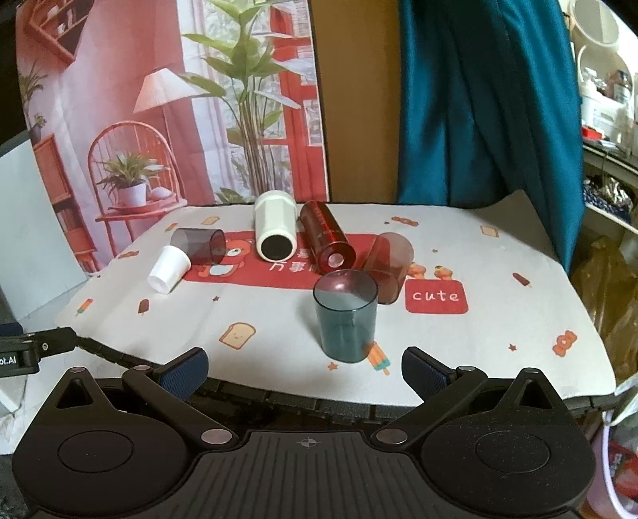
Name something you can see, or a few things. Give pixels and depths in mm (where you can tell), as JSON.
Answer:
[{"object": "smoky cup", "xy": [197, 246], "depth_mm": 507}, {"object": "red see-through cup", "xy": [388, 267]}, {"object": "small white cup", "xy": [170, 269], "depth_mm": 470}, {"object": "teal curtain", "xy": [478, 100], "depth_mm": 411}, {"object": "dark red bottle", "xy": [327, 239], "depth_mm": 459}, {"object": "white tumbler", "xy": [275, 231], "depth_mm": 484}]

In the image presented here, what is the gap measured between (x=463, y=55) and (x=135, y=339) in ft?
2.457

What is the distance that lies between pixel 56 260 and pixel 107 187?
0.842 meters

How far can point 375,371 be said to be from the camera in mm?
326

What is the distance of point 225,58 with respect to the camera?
671mm

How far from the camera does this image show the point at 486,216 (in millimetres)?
592

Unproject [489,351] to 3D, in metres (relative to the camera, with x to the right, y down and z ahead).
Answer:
(0.228, 0.092, 0.317)

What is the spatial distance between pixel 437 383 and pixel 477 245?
1.651ft

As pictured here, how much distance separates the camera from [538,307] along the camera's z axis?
355 millimetres

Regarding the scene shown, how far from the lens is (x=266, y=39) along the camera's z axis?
63.8cm

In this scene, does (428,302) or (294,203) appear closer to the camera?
(428,302)

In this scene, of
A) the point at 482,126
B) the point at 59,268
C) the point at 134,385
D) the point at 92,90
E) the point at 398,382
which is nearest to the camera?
the point at 134,385

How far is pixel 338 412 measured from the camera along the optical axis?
29.2cm

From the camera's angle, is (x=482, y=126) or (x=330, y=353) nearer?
(x=330, y=353)

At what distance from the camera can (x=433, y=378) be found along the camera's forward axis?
100 millimetres

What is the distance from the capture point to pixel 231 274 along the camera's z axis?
50.9 centimetres

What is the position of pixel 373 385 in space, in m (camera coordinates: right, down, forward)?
(0.072, 0.119, 0.312)

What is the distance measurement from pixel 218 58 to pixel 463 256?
2.733 ft
